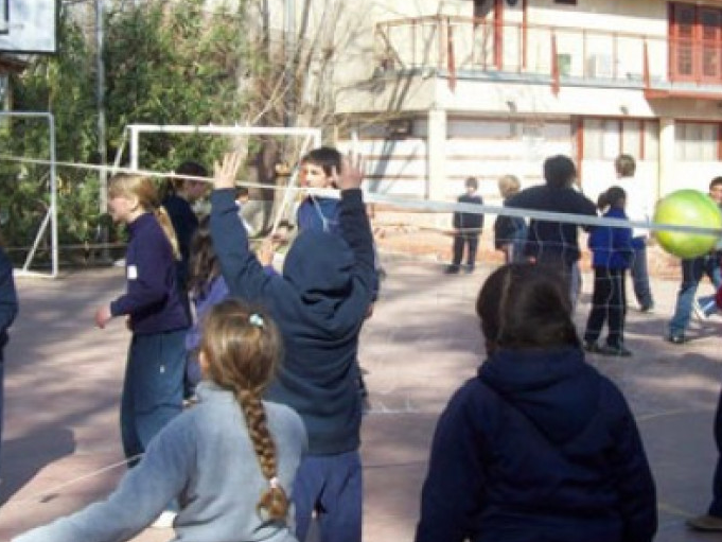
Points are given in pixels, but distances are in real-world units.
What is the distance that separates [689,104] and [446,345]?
25.0 meters

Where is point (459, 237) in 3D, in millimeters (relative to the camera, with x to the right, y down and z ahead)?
(1472, -507, 19283)

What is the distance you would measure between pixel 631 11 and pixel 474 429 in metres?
33.6

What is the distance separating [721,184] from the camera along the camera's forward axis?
13762 millimetres

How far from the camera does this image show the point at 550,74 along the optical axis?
32228 millimetres

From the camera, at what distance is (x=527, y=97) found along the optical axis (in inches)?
1251

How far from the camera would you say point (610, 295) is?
42.3 feet

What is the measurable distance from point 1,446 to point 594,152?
27089 mm

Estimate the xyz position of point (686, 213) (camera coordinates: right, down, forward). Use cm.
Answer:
(213, -37, 841)

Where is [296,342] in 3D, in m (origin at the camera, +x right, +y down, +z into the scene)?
(-0.25, 0.27, 5.00)

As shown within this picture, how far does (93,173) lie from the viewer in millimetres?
21944

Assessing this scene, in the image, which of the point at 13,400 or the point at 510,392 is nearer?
the point at 510,392

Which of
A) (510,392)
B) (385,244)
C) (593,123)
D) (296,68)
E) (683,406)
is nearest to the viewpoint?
(510,392)

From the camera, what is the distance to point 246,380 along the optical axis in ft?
12.0

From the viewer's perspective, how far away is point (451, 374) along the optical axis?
1160cm

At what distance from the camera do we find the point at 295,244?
201 inches

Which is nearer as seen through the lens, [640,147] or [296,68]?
[296,68]

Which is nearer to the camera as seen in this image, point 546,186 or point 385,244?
point 546,186

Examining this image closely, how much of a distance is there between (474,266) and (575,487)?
16145mm

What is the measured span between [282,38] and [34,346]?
16.1 m

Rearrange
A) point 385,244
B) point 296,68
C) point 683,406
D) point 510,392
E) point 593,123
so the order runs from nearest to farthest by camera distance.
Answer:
point 510,392, point 683,406, point 385,244, point 296,68, point 593,123

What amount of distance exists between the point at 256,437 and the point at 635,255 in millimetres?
11732

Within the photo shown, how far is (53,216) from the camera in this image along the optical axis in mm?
19644
